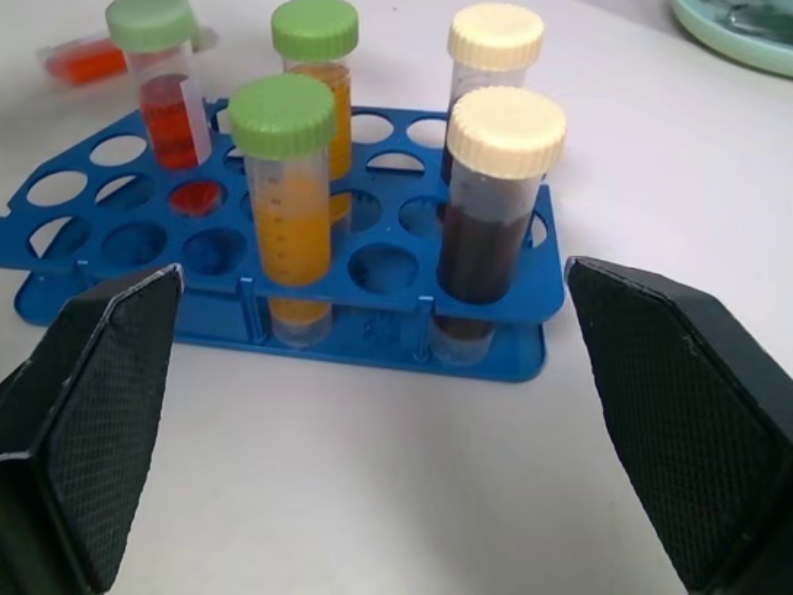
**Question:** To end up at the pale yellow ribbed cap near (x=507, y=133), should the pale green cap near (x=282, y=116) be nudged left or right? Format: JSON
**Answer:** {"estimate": "right"}

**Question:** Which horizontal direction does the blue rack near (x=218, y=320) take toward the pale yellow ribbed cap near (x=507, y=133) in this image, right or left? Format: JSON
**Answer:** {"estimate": "right"}

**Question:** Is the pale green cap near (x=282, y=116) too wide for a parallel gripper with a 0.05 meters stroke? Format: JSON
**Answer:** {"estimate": false}

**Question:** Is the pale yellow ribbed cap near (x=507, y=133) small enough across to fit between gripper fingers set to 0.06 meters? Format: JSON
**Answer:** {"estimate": true}

